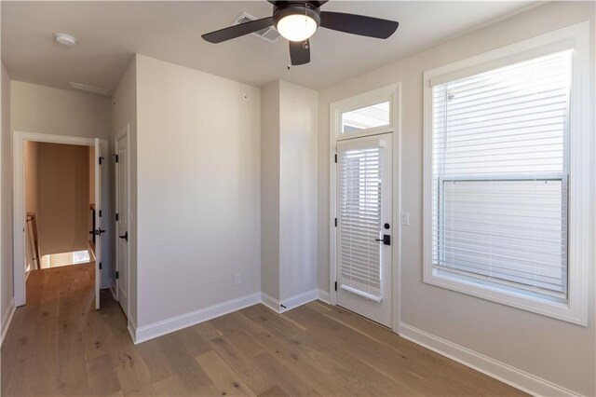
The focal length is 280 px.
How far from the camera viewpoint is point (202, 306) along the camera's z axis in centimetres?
318

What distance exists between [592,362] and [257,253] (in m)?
3.06

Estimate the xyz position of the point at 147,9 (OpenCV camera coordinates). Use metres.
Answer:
(-1.07, -1.34, 2.01)

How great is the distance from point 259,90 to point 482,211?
283 centimetres

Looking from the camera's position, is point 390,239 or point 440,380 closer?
point 440,380

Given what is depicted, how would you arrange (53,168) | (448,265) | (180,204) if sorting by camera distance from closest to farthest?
(448,265) < (180,204) < (53,168)

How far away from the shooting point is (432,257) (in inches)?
103

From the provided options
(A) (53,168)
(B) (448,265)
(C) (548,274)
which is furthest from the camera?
(A) (53,168)

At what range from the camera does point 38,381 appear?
6.98 feet

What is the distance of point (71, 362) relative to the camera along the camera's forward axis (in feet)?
7.73

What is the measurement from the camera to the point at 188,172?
3049 millimetres

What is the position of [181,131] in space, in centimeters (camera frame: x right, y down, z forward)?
(-123, -70, 298)

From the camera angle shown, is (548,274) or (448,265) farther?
(448,265)

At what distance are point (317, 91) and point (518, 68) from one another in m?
2.19

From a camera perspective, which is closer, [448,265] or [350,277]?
[448,265]

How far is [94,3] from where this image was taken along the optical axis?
1929mm

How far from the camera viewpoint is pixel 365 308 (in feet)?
10.6

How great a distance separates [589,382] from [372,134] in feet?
8.26

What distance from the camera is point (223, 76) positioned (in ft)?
10.7

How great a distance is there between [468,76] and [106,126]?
4467 millimetres

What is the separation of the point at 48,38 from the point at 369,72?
297cm

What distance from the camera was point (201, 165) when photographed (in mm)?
3152

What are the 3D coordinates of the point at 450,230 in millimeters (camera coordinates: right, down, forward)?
(1355, 286, 2521)
